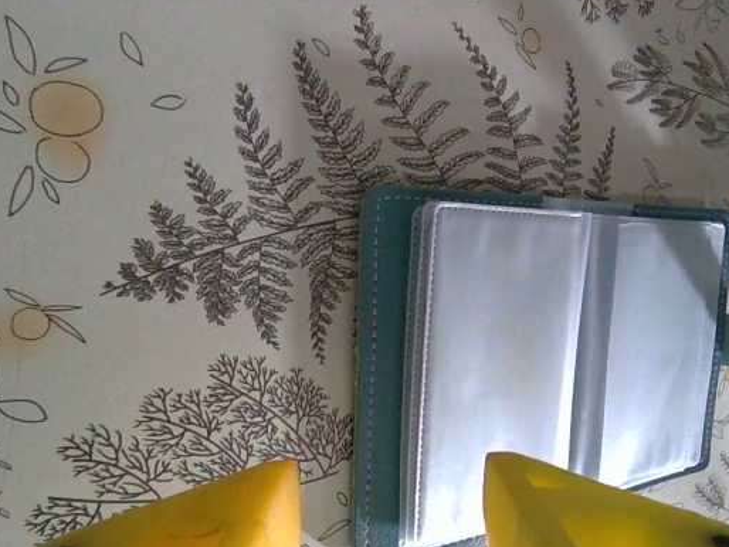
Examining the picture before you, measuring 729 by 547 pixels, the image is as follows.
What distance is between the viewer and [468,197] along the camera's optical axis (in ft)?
0.488

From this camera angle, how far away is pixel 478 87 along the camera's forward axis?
0.156m

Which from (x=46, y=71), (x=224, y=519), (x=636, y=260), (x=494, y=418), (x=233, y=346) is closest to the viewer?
(x=224, y=519)

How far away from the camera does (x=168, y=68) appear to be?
11.9 centimetres

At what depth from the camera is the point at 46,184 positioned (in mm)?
111

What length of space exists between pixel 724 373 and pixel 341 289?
18.0 cm

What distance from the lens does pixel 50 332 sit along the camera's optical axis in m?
0.113

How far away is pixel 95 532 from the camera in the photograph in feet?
0.227

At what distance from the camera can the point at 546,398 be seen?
0.535ft

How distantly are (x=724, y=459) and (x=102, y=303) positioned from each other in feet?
0.813

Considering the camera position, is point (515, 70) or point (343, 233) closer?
point (343, 233)

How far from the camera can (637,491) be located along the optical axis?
19.5cm

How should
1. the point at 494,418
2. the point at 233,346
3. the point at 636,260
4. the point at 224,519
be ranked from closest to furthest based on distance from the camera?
the point at 224,519 < the point at 233,346 < the point at 494,418 < the point at 636,260

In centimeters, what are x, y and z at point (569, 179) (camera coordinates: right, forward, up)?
(6.6, 17.4, 3.0)

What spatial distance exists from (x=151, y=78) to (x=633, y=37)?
0.155 metres

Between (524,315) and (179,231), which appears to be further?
(524,315)

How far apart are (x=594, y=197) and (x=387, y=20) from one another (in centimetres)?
9.0

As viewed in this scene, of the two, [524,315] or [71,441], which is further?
[524,315]

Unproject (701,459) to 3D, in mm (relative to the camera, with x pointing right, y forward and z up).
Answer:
(132, 210, -73)

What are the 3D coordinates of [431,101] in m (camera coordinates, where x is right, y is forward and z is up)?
(0.018, 0.149, 0.047)

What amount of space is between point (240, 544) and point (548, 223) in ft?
0.398

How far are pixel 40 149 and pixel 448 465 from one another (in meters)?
0.122

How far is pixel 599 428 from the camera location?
0.178 meters
